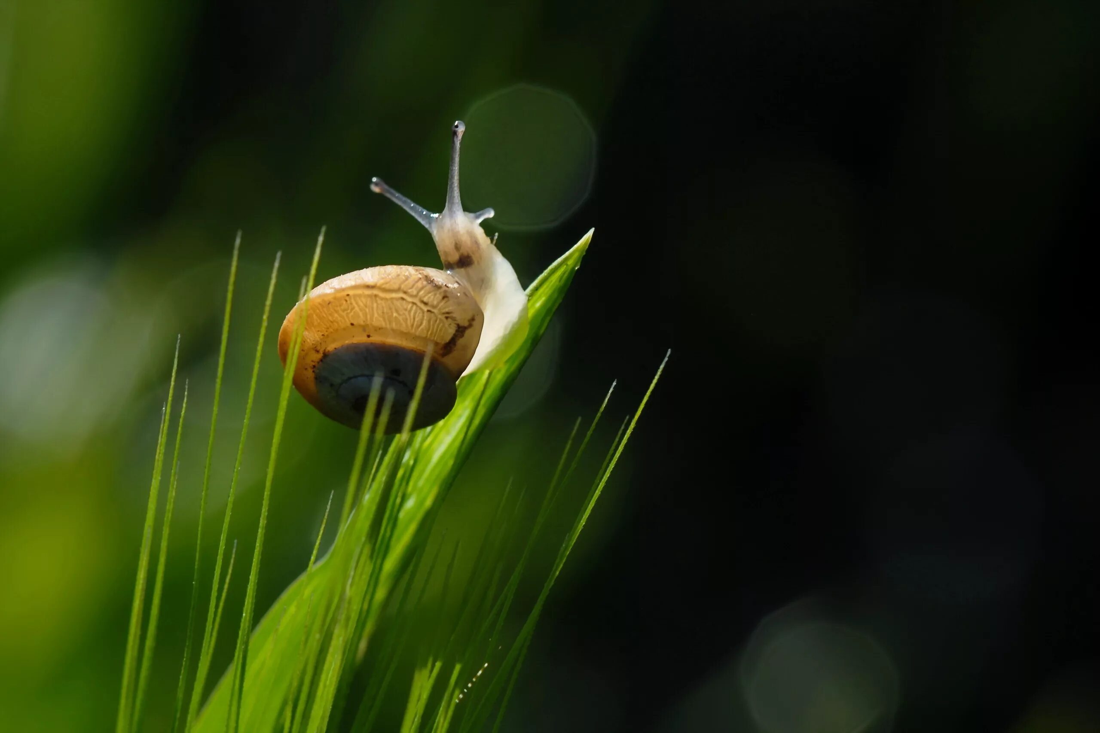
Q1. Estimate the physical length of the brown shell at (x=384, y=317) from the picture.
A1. 1.2 centimetres

